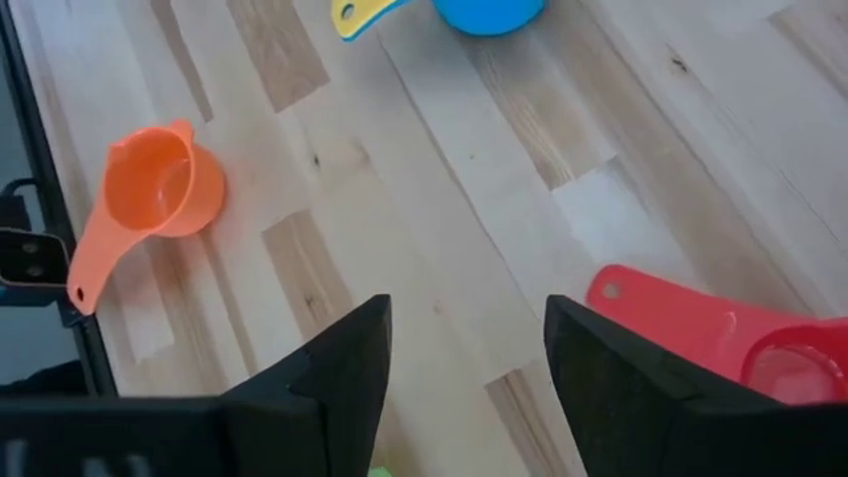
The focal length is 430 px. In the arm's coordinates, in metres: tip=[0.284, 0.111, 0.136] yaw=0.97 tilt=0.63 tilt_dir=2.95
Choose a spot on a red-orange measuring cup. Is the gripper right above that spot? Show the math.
Red-orange measuring cup: at (160, 196)
Going straight down, the gripper lands at: (519, 325)
Offset right in the image ≈ -0.245 m
Offset up in the image ≈ 0.090 m
Image right, in the arm's axes = (cos(yaw), sin(yaw)) = (cos(0.97), sin(0.97)) = (0.565, 0.825)
Image up, in the arm's axes = (-sin(yaw), cos(yaw)) = (-0.825, 0.565)
Move = offset right × image right + offset up × image up = -0.245 × (0.565, 0.825) + 0.090 × (-0.825, 0.565) = (-0.213, -0.151) m
New position = tip + move = (0.284, 0.111) + (-0.213, -0.151) = (0.071, -0.040) m
Distance to move = √((-0.213)² + (-0.151)²) = 0.261 m
Lined up (within 0.02 m)? 0.261 ≥ 0.02, so no
